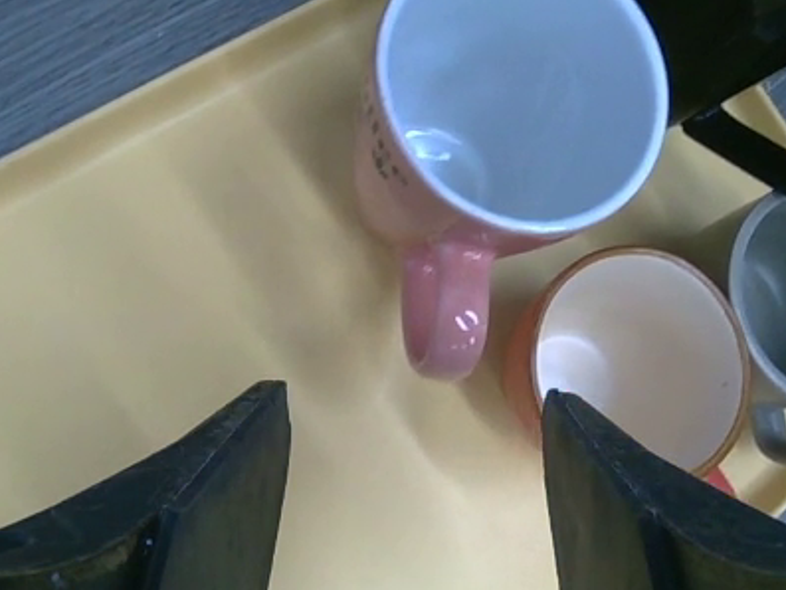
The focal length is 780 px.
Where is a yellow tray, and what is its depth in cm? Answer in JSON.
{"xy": [38, 323], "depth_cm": 21.5}
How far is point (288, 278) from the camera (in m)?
0.236
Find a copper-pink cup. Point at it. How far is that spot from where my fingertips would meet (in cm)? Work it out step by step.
Where the fingertips would meet: pixel (411, 400), depth ~ 14.9 cm
Copper-pink cup: pixel (517, 105), depth ~ 21.4 cm
Ahead = object depth - fingertip depth = 21.4 - 14.9 = 6.5 cm
Right of the fingertips ~ 2.8 cm
Down from the fingertips ~ -7.4 cm
Straight-line distance = sqrt(ahead**2 + right**2 + down**2) = sqrt(6.5**2 + 2.8**2 + (-7.4)**2) = 10.2 cm
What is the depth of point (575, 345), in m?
0.249
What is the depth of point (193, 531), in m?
0.088
